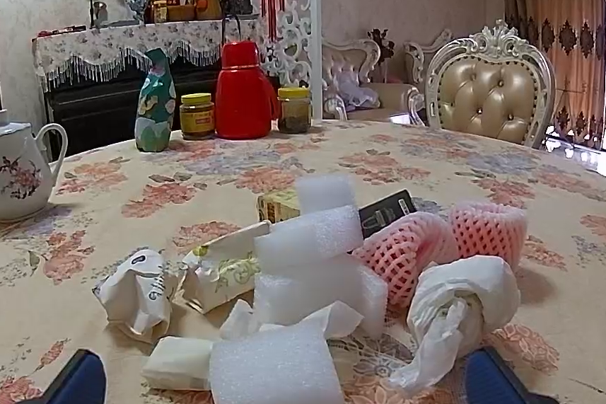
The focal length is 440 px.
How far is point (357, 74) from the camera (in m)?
3.633
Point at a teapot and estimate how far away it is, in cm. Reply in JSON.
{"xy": [8, 173], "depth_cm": 54.5}
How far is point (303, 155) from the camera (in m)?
0.877
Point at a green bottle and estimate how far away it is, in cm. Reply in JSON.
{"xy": [154, 112], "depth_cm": 93.2}
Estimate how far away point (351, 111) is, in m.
3.201
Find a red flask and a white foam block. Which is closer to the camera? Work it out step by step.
Red flask: pixel (244, 91), depth ~ 100.1 cm
White foam block: pixel (277, 399), depth ~ 19.5 cm
Compare the depths: 19.5 < 100.1
Closer: white foam block
